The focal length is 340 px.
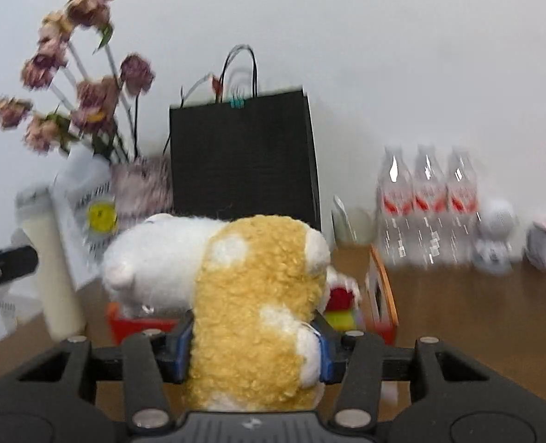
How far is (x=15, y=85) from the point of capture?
0.75 m

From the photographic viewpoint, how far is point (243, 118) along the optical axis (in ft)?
1.82

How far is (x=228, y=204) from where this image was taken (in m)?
0.58

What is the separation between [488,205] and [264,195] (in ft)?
1.33

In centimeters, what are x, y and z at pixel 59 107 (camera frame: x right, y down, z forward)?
(-53.8, -29.8, 72.2)

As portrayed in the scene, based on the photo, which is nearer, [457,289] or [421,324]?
[421,324]

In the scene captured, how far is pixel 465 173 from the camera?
543mm

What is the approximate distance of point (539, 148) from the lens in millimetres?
523

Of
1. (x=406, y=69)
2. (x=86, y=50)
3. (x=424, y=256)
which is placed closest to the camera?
(x=406, y=69)

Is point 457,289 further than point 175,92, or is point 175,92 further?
point 175,92

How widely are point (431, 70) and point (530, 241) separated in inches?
15.33

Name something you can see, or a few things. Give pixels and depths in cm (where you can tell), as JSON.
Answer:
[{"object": "bench", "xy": [483, 319], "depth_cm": 40.0}, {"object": "plush toy", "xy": [252, 301]}, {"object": "red cardboard box", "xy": [384, 306]}, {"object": "tall white bottle", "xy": [53, 269], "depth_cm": 41.6}]

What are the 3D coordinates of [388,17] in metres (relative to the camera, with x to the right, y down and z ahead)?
(0.219, -0.381, 0.536)

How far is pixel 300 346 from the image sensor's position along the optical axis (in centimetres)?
10.1

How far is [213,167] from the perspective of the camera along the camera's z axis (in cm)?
57.9

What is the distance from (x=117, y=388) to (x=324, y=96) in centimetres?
57.4

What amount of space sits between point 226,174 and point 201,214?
85mm

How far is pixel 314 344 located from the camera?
0.10 meters
